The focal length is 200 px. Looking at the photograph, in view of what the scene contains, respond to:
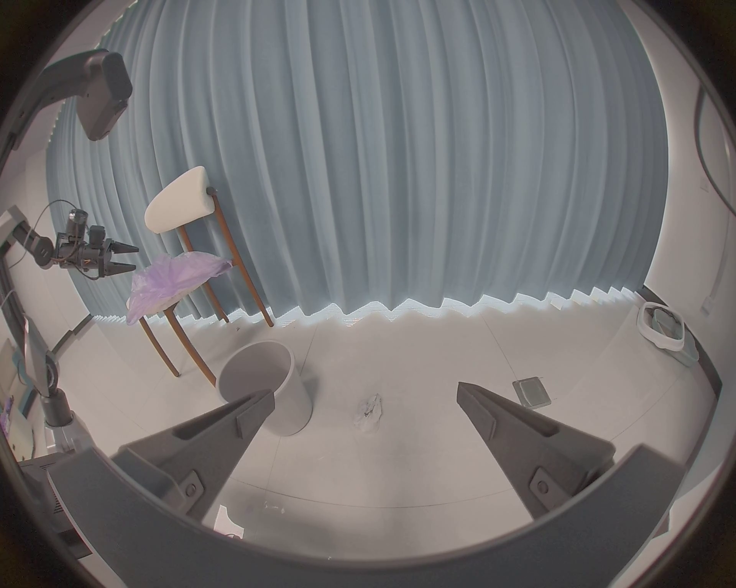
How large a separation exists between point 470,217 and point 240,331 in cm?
124.9

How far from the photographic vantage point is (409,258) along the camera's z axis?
0.833 m

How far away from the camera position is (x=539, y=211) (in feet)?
2.114

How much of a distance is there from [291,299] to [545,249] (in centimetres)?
130.6

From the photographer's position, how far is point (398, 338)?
83.4 cm

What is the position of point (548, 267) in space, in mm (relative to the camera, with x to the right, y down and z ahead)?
(930, -143, 789)

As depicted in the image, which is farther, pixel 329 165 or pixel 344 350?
pixel 344 350

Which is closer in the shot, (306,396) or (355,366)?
(306,396)

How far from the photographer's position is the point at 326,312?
1.044 metres

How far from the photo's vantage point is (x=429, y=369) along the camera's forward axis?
0.683m

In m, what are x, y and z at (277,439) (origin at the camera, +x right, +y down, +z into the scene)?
(-0.275, 0.443, 0.498)

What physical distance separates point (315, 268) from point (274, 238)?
23.5cm

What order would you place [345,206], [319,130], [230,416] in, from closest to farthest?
[230,416]
[319,130]
[345,206]

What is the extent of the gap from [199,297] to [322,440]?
3.443 ft

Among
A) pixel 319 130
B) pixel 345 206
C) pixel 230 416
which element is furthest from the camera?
pixel 345 206

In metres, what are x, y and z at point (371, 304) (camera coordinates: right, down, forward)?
(0.028, 0.047, 1.057)

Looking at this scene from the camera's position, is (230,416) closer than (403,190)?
Yes

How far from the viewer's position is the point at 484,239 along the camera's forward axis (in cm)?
73.4

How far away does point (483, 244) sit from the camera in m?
0.745

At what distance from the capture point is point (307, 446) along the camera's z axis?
0.483 m

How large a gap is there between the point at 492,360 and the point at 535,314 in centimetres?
44.5

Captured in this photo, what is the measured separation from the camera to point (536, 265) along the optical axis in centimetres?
78.9

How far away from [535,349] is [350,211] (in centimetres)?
95.1
